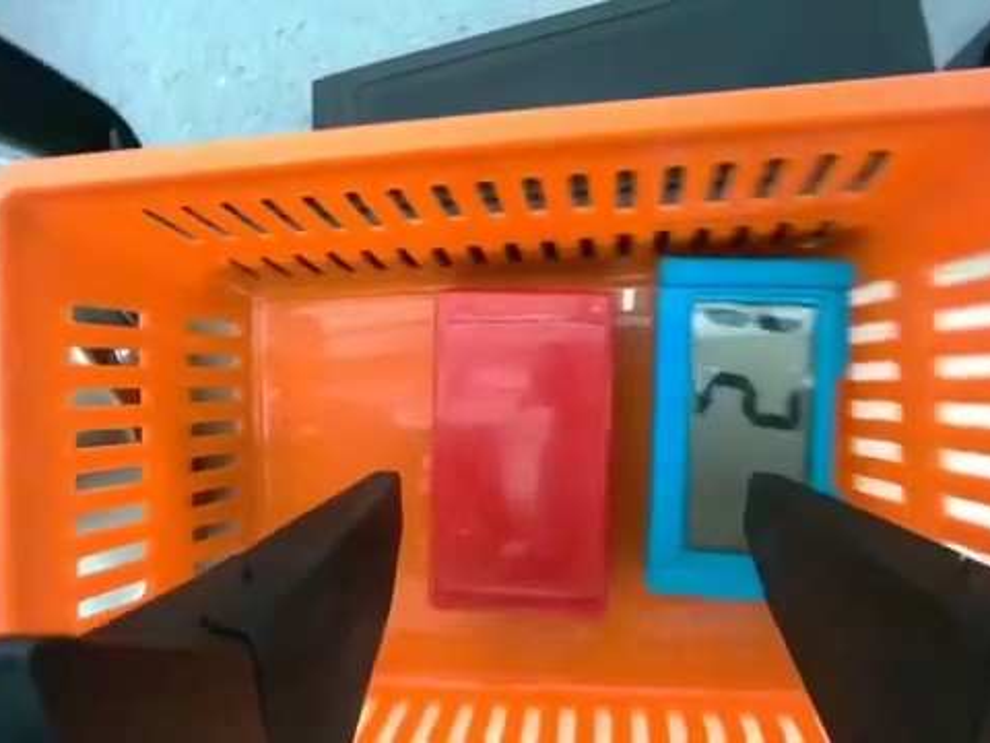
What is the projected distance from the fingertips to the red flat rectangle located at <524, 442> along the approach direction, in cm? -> 1.1
